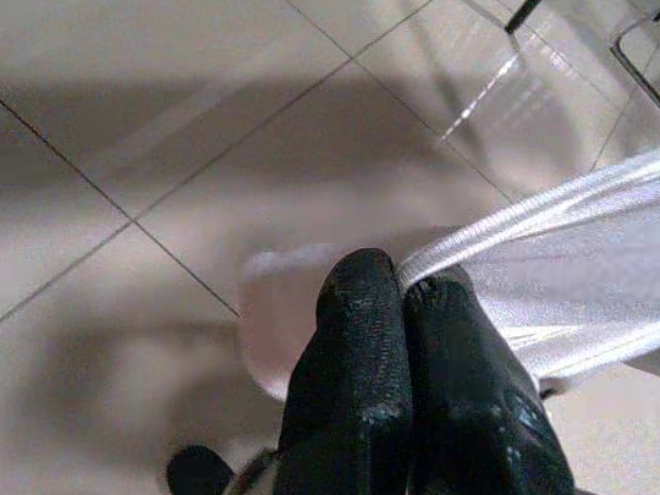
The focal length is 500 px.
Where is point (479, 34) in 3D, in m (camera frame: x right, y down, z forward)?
(0.363, -0.515, 1.179)

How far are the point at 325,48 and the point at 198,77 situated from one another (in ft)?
0.85

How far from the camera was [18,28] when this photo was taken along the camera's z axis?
851mm

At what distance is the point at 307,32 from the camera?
0.98m

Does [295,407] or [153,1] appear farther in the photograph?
[153,1]

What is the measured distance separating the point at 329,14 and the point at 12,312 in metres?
0.79

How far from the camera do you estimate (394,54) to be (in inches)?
41.16

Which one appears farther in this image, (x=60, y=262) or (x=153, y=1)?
(x=153, y=1)

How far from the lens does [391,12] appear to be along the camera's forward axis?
1.09 metres

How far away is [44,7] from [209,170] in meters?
0.41

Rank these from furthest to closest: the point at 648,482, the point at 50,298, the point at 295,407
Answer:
the point at 648,482, the point at 50,298, the point at 295,407

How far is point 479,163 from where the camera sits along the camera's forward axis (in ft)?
3.30

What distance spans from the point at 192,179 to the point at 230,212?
83 mm

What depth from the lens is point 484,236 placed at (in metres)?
0.09

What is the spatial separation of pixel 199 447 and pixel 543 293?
0.63 meters

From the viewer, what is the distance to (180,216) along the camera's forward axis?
77.7cm

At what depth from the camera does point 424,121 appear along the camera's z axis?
3.270 feet

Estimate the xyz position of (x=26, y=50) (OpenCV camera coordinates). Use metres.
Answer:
(-0.501, -0.326, 0.842)

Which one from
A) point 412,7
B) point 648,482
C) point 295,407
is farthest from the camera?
point 412,7

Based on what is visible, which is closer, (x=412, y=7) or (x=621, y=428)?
(x=621, y=428)

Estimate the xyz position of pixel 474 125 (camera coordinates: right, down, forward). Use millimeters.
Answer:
(310, -261, 1047)

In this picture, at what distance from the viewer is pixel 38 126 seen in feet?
2.58
